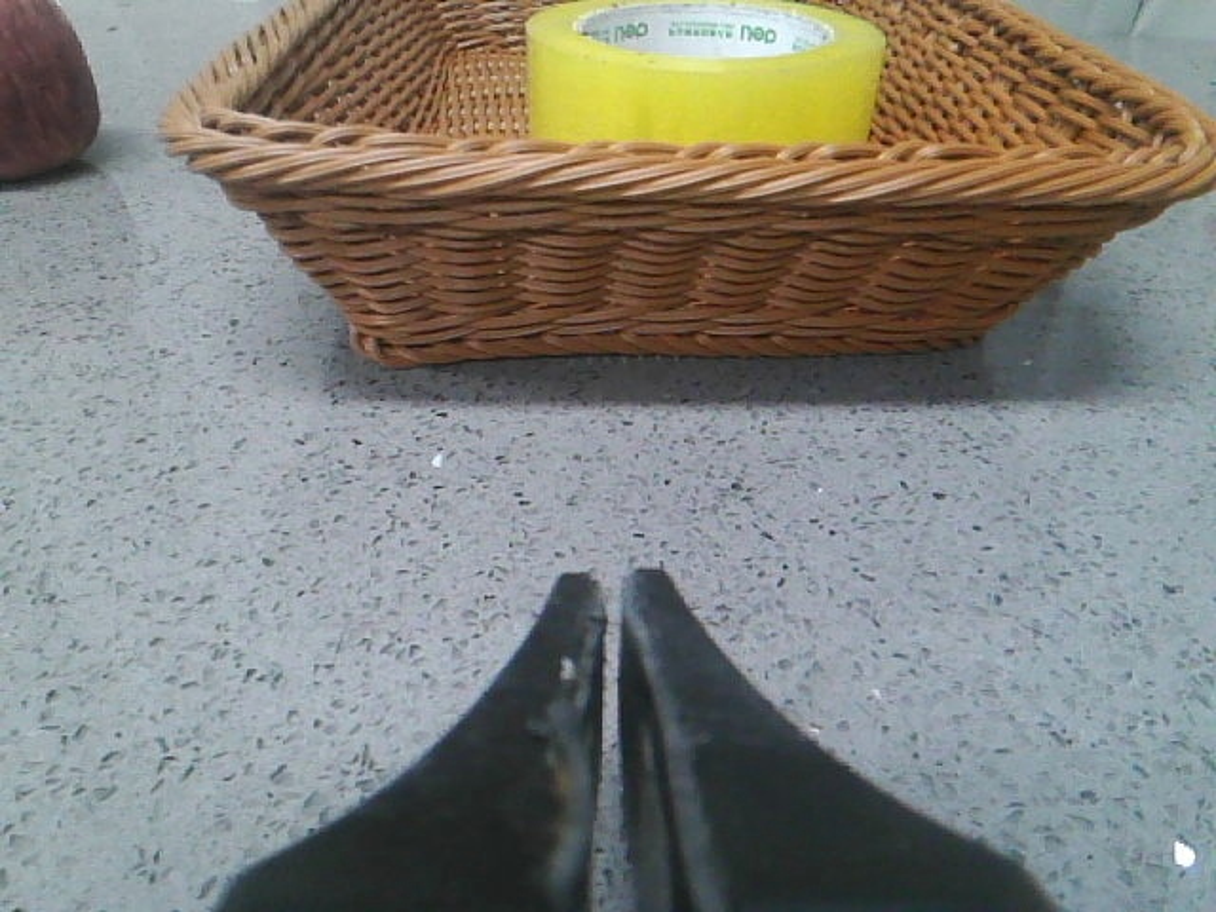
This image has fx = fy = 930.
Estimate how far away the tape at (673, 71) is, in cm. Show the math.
Physical span ≈ 10.4 cm
Edge pixels: (529, 72), (880, 72)
Span in the image = 880 - 529 = 351 px
Depth = focal length * physical span / span in the image = 930 * 10.4 / 351 = 27.6 cm
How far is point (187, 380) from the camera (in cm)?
24.0
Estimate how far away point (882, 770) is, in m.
0.153
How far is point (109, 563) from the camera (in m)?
0.187
